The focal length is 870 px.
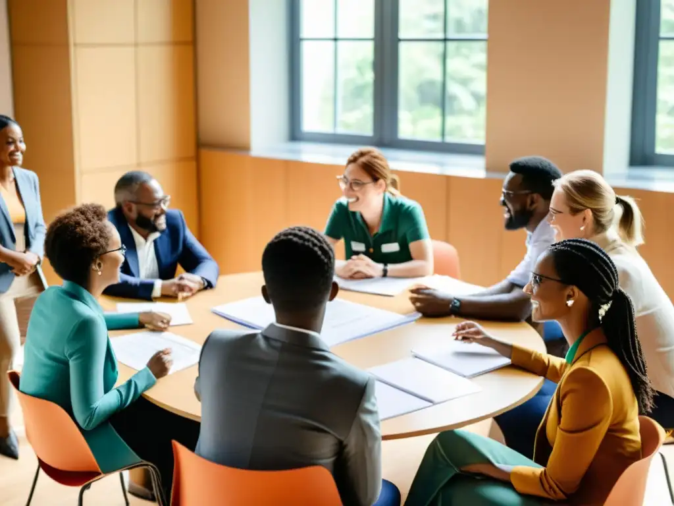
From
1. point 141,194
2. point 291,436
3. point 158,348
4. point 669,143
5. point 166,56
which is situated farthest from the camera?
point 166,56

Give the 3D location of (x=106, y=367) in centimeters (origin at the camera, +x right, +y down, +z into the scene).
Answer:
(-70, 35, 263)

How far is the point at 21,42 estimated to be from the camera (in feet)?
19.0

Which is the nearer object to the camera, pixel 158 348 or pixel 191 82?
pixel 158 348

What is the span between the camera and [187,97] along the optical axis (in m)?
6.47

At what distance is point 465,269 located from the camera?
5.20 meters

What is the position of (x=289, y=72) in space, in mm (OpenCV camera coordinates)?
(-356, -1361, 6582)

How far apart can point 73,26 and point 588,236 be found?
388 centimetres

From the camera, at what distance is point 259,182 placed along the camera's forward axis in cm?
614

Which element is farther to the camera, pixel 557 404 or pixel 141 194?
pixel 141 194

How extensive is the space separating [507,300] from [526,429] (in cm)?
47

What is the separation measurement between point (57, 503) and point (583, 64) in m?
3.45

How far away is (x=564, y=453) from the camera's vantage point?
7.06 feet

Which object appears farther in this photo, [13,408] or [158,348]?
[13,408]

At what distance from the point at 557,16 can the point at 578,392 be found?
10.5 feet

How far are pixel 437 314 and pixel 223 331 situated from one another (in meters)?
1.38

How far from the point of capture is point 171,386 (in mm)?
2592

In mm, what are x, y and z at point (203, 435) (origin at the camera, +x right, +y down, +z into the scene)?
(-319, 436, 2084)

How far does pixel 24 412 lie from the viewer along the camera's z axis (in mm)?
2650

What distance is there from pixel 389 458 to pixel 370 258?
917 millimetres

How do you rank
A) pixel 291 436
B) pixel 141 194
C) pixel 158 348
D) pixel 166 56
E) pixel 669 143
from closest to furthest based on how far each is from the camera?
pixel 291 436 < pixel 158 348 < pixel 141 194 < pixel 669 143 < pixel 166 56

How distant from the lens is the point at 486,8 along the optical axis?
18.2 ft

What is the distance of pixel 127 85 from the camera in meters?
6.01
